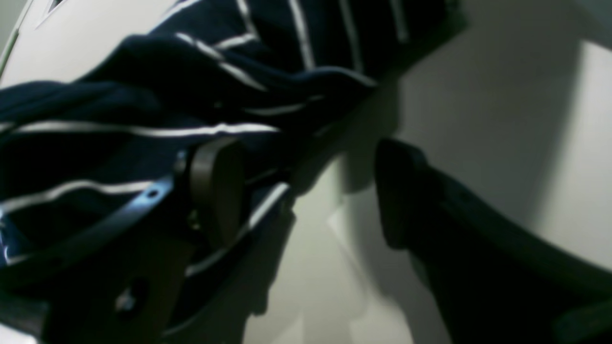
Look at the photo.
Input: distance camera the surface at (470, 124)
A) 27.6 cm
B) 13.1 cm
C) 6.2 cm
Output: B
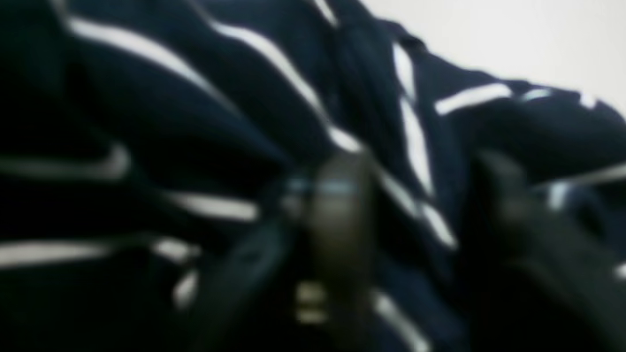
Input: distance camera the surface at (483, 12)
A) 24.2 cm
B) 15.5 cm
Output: B
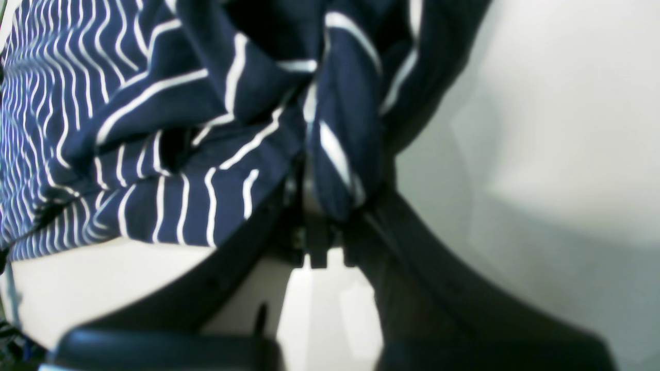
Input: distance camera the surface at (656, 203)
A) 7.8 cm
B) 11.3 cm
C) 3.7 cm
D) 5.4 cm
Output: A
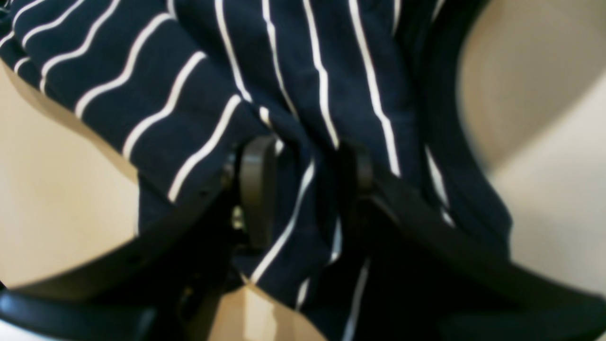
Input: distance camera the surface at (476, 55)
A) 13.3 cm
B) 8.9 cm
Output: A
